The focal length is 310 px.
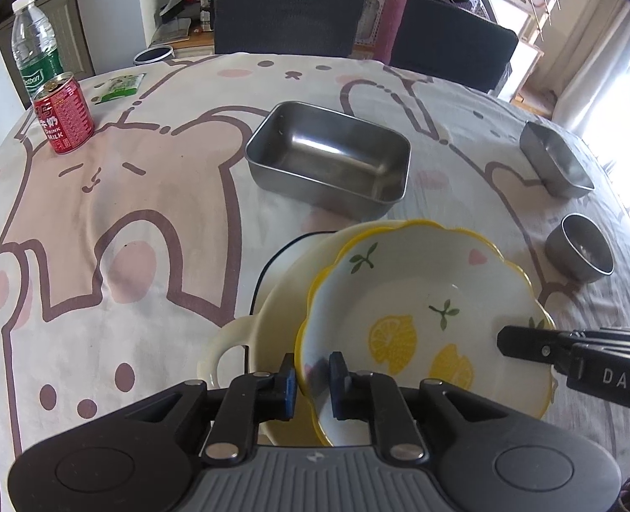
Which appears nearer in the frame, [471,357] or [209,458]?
[209,458]

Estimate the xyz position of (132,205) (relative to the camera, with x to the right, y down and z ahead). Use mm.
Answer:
(-175, -53, 263)

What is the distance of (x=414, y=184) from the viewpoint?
321mm

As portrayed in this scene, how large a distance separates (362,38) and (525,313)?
2062 mm

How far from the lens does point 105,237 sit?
0.793ft

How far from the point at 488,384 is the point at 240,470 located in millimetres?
171

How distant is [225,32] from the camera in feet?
2.155

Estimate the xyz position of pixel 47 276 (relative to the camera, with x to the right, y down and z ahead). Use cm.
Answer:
(-25.2, 1.1, 21.4)

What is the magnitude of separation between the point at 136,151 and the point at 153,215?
0.105m

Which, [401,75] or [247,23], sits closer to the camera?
[401,75]

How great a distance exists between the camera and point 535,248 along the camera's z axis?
1.011ft

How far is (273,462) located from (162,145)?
1.130 feet

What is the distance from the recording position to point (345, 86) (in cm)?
40.8

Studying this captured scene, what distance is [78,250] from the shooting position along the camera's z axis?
232 millimetres

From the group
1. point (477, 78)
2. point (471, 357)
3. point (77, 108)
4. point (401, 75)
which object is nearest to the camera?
point (471, 357)

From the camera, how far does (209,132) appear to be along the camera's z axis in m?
0.324

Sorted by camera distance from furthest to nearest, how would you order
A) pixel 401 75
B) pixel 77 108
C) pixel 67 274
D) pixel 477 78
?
pixel 477 78 > pixel 401 75 > pixel 77 108 > pixel 67 274

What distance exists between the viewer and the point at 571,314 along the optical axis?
0.270m

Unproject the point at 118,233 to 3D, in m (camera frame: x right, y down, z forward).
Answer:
(-0.179, -0.025, 0.246)

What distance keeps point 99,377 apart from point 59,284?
10.0cm

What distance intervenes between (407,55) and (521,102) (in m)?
1.867

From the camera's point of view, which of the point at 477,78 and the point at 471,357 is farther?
the point at 477,78

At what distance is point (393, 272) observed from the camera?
17.8 centimetres
